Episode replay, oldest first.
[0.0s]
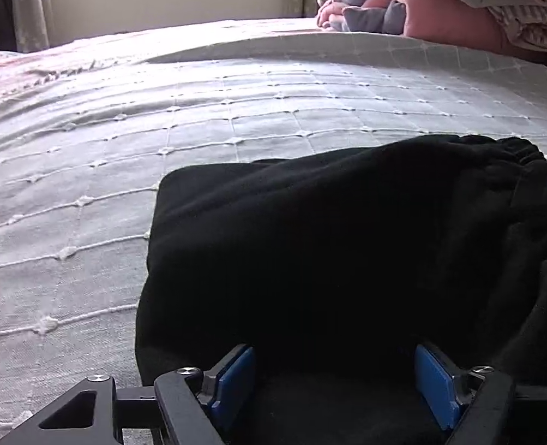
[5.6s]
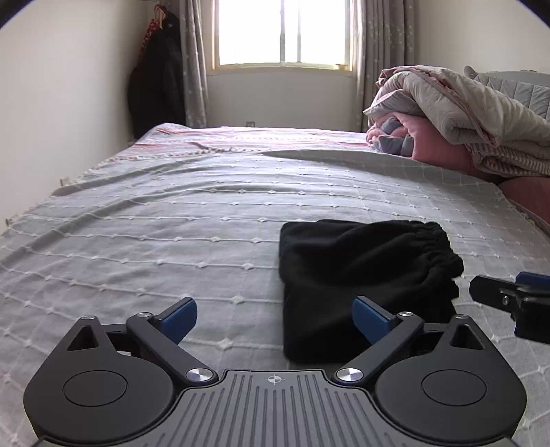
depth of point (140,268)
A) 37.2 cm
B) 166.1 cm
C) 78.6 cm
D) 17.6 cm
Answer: A) 37.2 cm
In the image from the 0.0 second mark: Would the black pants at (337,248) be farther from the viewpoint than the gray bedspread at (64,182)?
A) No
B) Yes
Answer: A) No
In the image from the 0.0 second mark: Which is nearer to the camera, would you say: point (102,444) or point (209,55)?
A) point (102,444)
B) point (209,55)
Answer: A) point (102,444)
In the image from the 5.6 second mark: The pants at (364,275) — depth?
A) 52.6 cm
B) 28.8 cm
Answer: B) 28.8 cm
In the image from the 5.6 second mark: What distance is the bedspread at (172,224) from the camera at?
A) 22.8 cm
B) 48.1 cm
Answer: B) 48.1 cm
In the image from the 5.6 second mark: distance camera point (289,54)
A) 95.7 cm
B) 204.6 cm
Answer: B) 204.6 cm
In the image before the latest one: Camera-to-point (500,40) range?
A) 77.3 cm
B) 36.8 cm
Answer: A) 77.3 cm
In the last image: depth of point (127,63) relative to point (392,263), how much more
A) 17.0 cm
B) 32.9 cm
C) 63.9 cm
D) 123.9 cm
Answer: D) 123.9 cm
